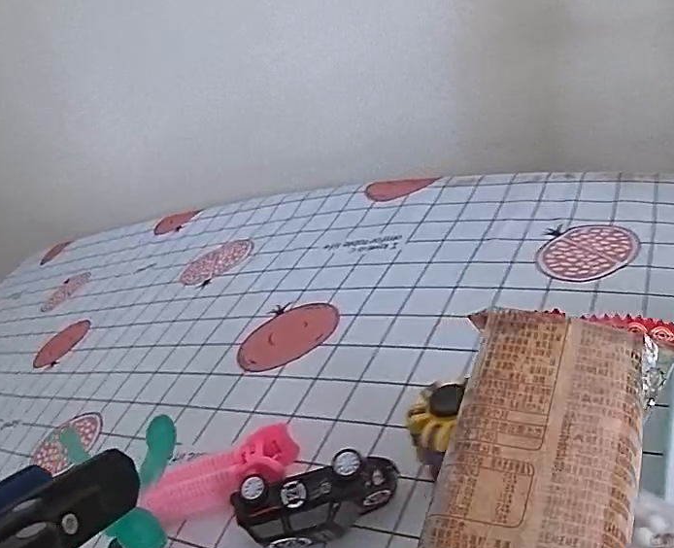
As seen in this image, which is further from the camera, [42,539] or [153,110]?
[153,110]

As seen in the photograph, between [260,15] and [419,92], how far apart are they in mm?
192

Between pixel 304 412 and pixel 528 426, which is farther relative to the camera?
pixel 304 412

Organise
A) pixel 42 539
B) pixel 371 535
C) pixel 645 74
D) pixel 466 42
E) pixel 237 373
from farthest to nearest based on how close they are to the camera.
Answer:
pixel 466 42 → pixel 645 74 → pixel 237 373 → pixel 371 535 → pixel 42 539

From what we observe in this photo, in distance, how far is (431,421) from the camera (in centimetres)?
22.6

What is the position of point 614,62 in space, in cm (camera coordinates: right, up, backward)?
(21.4, 19.2, -44.7)

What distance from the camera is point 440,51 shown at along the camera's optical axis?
1.707ft

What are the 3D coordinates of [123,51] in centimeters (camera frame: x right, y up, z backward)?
(-27.8, 29.5, -69.5)

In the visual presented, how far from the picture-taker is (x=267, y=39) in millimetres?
599

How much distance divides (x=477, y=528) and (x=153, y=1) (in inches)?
27.63

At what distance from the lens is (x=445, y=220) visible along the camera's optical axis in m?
0.456

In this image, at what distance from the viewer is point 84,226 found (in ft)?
3.005

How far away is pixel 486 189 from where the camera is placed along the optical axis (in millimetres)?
478

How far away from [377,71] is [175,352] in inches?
12.54

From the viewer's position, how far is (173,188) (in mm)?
776

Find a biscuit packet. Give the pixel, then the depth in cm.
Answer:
(530,504), 10.2 cm

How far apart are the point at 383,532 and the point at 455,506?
143 mm

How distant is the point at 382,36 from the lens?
0.540 m
